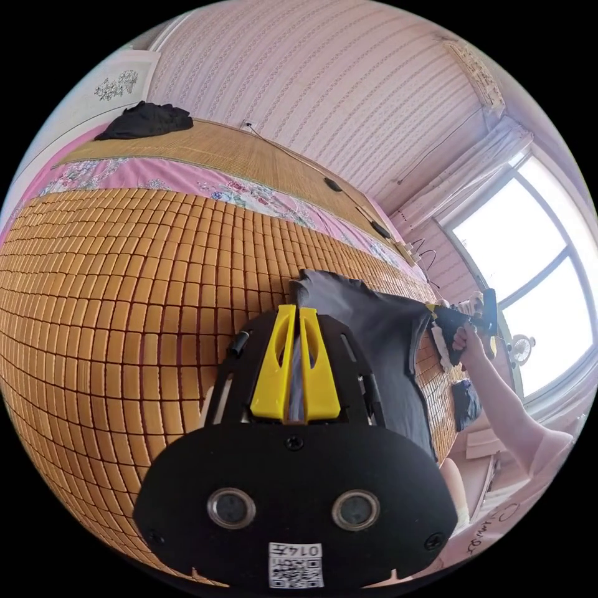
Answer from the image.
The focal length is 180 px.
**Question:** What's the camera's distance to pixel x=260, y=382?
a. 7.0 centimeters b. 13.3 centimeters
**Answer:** a

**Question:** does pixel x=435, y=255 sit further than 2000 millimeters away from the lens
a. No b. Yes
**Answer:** a

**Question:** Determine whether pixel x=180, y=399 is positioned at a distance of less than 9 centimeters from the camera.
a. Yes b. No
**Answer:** b

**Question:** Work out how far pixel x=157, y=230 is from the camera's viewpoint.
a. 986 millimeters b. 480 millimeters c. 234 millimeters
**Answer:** c

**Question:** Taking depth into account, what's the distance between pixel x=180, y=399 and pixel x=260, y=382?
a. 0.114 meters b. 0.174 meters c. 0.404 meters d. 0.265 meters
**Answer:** b

